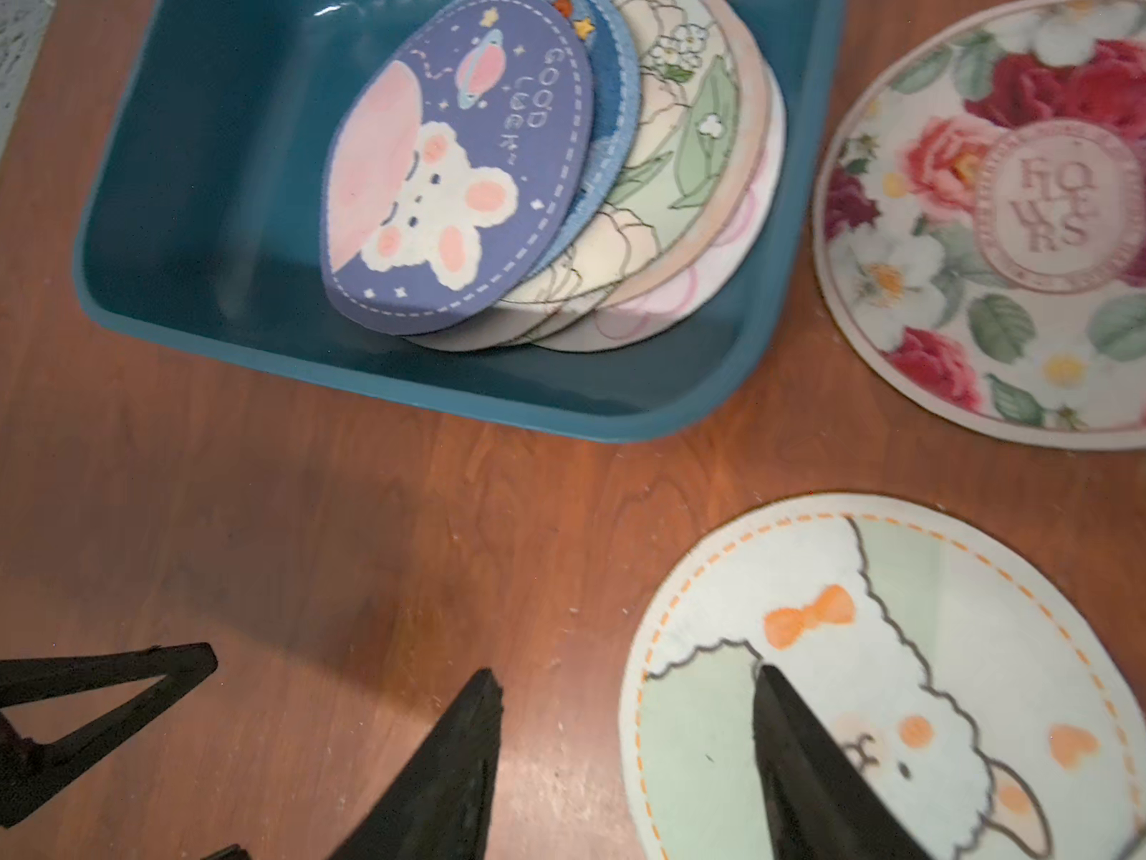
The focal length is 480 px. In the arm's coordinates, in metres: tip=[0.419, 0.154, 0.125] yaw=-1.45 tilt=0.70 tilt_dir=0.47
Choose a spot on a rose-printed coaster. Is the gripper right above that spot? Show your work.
Rose-printed coaster: at (1082, 216)
Going straight down, the gripper lands at: (709, 607)
Offset right in the image ≈ 0.147 m
Offset up in the image ≈ 0.140 m
Image right, in the arm's axes = (cos(yaw), sin(yaw)) = (cos(-1.45), sin(-1.45)) = (0.121, -0.993)
Image up, in the arm's axes = (-sin(yaw), cos(yaw)) = (0.993, 0.121)
Move = offset right × image right + offset up × image up = 0.147 × (0.121, -0.993) + 0.140 × (0.993, 0.121) = (0.157, -0.129) m
New position = tip + move = (0.419, 0.154) + (0.157, -0.129) = (0.576, 0.025) m
Distance to move = √(0.157² + (-0.129)²) = 0.203 m
Lined up (within 0.02 m)? 0.203 ≥ 0.02, so no
